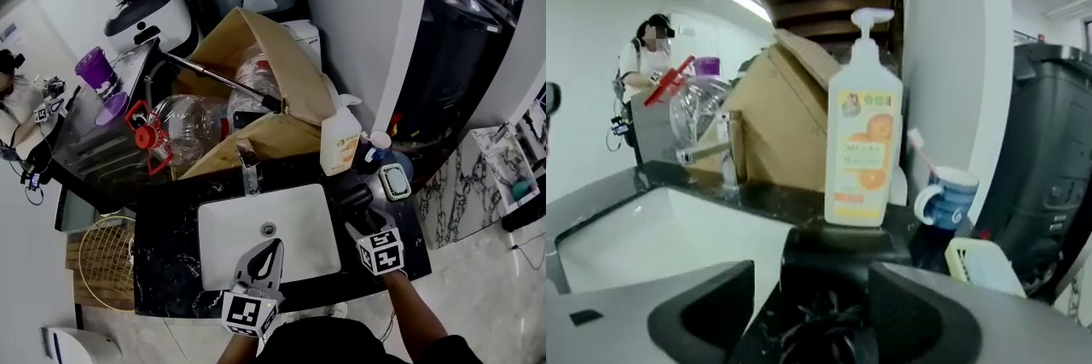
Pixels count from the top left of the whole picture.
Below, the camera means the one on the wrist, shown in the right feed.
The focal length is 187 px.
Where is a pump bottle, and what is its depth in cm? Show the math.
Position in the image: (863, 150)
Edges: (827, 115), (901, 119)
Span in the image = √((901 − 827)² + (119 − 115)²) = 74 px
Actual span ≈ 9.5 cm
Distance from the camera = focal length × actual span ÷ span in the image = 187 × 9.5 ÷ 74 = 24.0 cm
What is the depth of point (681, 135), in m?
0.479
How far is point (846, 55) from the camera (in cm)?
117.6
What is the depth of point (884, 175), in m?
0.249
